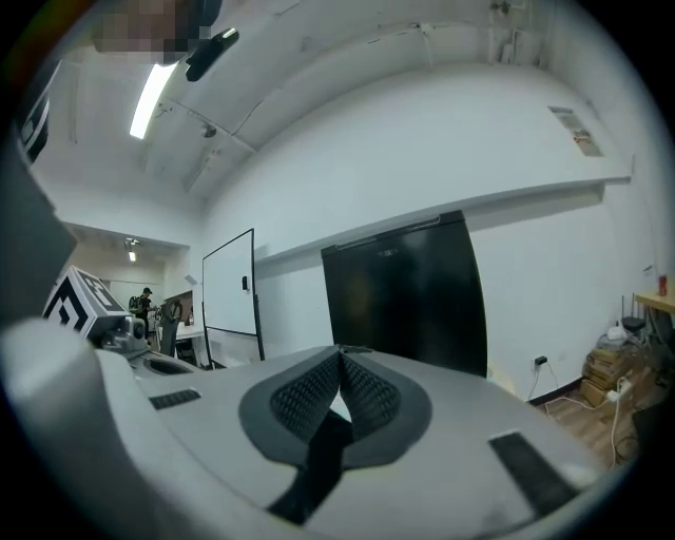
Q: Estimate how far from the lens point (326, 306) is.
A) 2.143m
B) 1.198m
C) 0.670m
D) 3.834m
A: B)
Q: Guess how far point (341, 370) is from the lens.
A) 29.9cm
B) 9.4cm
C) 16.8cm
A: B)
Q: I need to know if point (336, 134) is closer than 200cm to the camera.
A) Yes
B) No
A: A)
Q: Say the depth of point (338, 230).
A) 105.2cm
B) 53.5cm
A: A)
